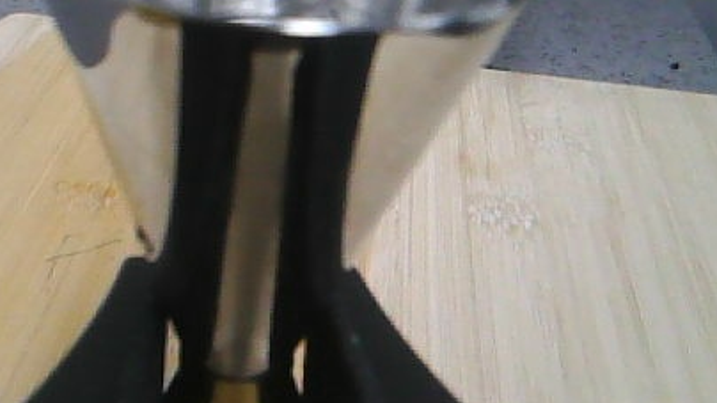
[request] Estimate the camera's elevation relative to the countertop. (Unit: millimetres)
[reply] 186
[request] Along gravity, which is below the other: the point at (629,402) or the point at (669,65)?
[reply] point at (669,65)
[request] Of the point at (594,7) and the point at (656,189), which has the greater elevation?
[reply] point at (656,189)
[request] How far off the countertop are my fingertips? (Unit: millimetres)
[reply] 97
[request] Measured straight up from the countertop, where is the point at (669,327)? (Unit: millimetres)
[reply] 21
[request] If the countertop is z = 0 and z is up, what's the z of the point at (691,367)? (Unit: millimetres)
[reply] 21
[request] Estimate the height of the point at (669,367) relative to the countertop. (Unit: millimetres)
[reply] 21
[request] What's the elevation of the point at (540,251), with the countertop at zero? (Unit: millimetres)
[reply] 20
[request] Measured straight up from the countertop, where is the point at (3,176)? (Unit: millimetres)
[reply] 19
